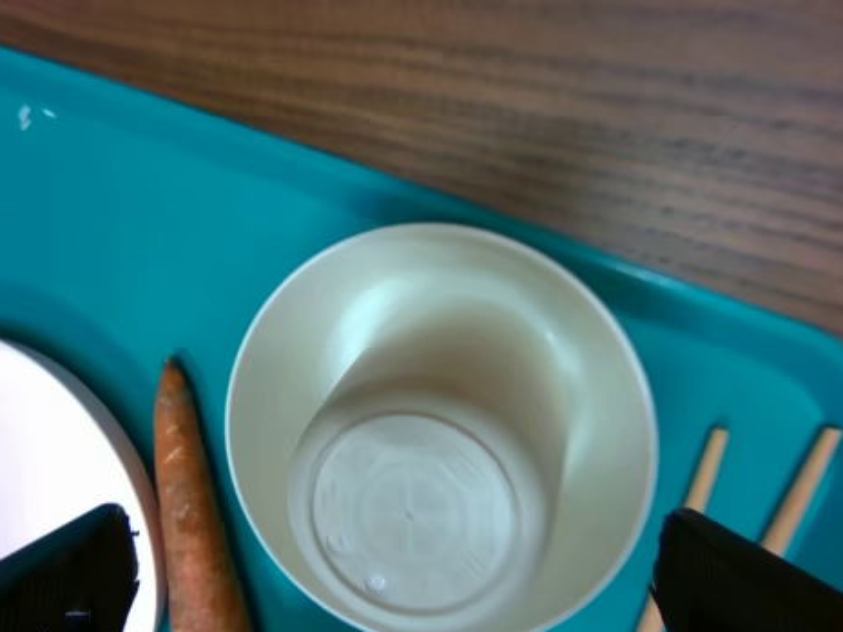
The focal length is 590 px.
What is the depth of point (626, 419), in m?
0.148
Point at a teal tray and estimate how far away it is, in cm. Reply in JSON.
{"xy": [58, 214], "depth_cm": 23.2}
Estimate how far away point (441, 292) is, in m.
0.159
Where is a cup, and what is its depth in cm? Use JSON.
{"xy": [441, 424], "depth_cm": 11.6}
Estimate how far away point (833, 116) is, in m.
0.170
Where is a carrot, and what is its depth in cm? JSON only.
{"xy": [207, 605], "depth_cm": 21.0}
